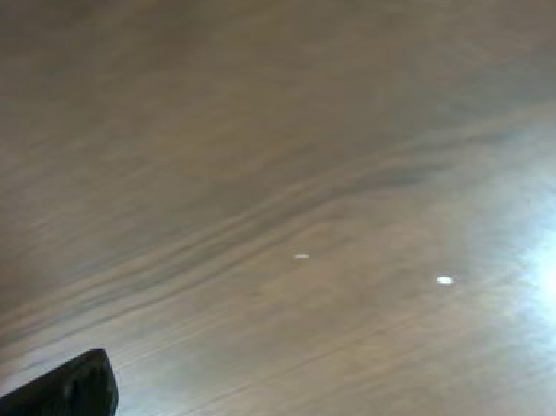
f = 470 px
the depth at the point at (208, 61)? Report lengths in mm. 234 millimeters.
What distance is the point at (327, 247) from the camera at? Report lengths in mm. 254 millimeters.
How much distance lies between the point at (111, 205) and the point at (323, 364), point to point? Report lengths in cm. 14.7 centimeters.
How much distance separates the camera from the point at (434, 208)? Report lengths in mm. 241 millimeters.
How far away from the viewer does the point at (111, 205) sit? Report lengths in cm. 26.1 centimeters.
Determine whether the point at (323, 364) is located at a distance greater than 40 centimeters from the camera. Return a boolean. False
